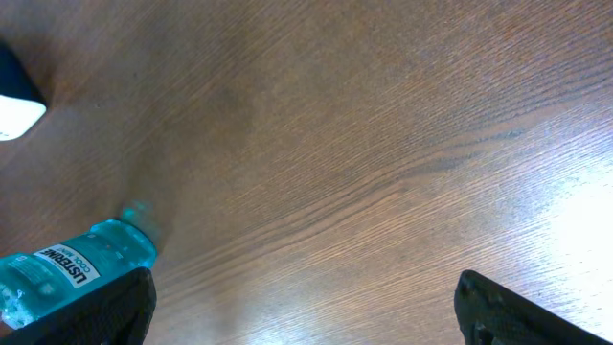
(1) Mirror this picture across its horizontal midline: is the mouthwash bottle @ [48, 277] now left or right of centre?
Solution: Left
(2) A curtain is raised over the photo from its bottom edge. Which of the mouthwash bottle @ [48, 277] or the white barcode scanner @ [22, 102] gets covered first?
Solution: The mouthwash bottle
